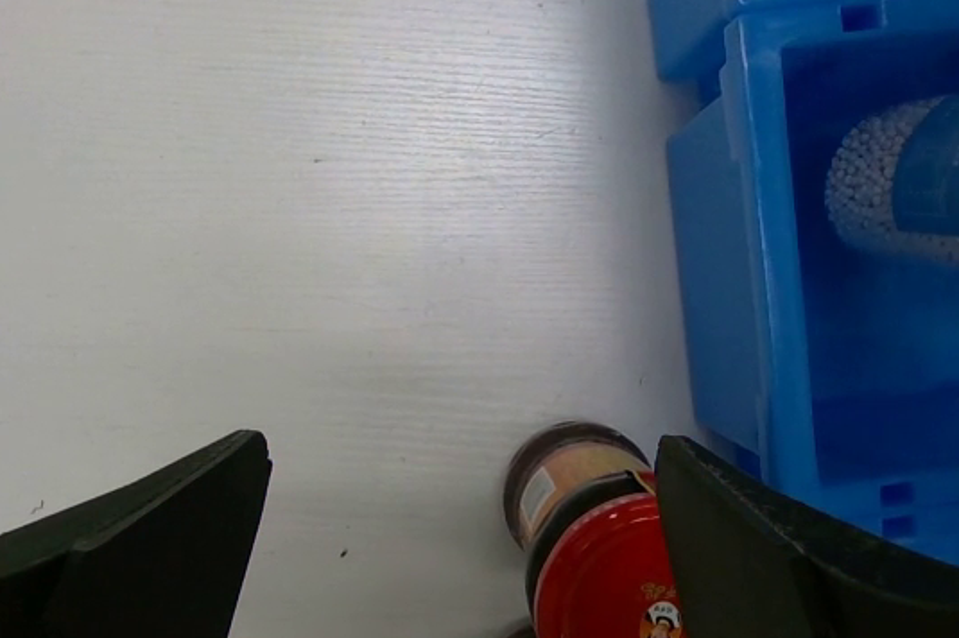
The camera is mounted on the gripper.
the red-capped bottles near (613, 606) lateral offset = 4 centimeters to the right
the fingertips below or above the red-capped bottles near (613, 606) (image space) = above
